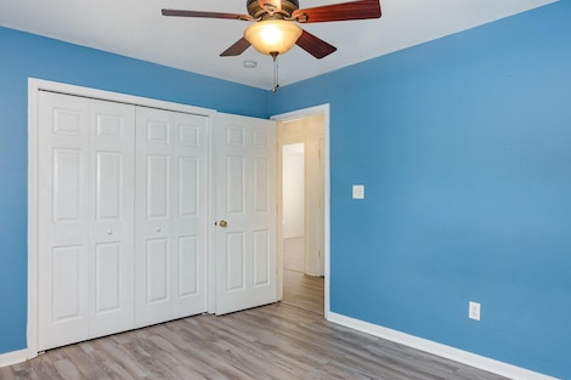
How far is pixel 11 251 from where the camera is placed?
113 inches

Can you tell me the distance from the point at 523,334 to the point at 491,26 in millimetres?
2224

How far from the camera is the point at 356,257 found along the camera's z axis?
3582 millimetres

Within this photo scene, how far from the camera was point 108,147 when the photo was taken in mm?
3346

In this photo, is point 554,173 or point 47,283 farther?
point 47,283

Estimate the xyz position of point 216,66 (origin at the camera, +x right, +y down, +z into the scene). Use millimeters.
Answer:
(-685, -1241, 3715)

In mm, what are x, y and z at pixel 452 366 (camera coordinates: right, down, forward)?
(1261, 1328, 2766)

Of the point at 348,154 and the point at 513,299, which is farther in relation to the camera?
the point at 348,154

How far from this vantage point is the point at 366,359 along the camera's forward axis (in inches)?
114

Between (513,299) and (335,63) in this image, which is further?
(335,63)

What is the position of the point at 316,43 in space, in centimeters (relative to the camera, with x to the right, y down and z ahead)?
(18, -83, 210)

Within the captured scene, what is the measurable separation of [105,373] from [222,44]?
8.88 ft

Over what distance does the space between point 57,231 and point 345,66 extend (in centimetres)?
299

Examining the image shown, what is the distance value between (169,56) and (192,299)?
2.43m

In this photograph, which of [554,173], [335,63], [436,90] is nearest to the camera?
[554,173]

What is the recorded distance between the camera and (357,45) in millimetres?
3162

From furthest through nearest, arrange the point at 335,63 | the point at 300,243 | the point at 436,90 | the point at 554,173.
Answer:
1. the point at 300,243
2. the point at 335,63
3. the point at 436,90
4. the point at 554,173

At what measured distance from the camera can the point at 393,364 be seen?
280 cm

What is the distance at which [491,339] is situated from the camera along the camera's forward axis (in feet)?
8.79

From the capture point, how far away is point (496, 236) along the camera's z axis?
2.68m

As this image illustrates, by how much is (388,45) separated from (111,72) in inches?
97.2

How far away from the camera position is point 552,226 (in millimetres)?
2429

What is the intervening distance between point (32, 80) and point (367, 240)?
3.13 meters
